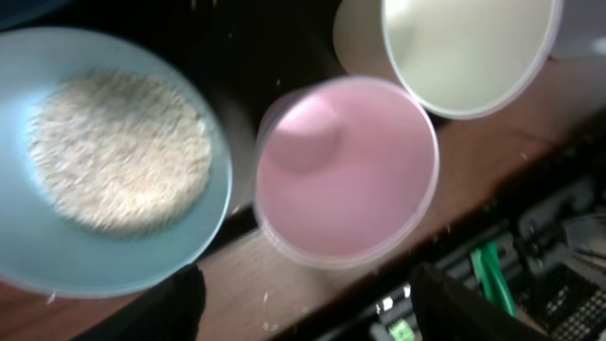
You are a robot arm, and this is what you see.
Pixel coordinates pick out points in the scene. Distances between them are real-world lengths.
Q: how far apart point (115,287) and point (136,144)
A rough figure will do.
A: 7 centimeters
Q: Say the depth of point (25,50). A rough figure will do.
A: 12 centimeters
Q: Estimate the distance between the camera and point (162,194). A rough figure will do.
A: 18 centimeters
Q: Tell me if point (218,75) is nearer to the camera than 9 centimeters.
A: no
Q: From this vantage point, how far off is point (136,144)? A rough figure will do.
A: 17 centimeters
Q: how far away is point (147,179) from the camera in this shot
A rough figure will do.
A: 17 centimeters
